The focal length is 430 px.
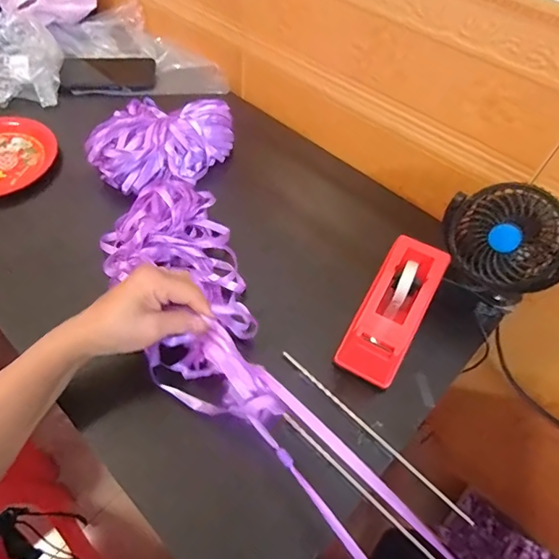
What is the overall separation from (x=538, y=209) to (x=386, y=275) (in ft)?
0.490

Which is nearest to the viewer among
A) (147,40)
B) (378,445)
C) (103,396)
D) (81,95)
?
(378,445)

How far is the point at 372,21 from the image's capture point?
1.747 feet

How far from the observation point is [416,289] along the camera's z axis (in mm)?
455

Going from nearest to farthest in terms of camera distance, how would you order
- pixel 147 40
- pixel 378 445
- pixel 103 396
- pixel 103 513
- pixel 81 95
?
pixel 378 445
pixel 103 396
pixel 81 95
pixel 147 40
pixel 103 513

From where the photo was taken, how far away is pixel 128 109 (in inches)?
26.37

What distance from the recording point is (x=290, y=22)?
0.587 m

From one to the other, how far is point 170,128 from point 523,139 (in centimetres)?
42.5

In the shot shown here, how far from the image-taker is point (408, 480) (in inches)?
35.14

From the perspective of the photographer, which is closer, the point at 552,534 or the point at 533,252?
the point at 533,252

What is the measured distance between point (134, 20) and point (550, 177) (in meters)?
0.723

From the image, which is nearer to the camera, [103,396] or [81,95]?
[103,396]

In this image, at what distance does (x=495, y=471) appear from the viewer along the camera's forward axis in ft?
2.930

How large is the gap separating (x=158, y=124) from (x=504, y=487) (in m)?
0.927

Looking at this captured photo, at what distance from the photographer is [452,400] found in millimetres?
877

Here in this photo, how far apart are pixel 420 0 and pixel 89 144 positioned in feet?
1.411

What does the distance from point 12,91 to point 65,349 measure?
21.81 inches

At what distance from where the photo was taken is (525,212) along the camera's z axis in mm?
442

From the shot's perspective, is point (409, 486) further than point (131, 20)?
Yes

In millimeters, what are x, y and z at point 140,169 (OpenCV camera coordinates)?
(-188, -147, 573)

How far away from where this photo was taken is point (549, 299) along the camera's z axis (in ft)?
1.929

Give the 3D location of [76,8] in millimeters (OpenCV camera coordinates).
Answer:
(-387, -513, 807)

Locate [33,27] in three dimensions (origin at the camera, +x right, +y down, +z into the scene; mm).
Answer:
(-420, -427, 718)
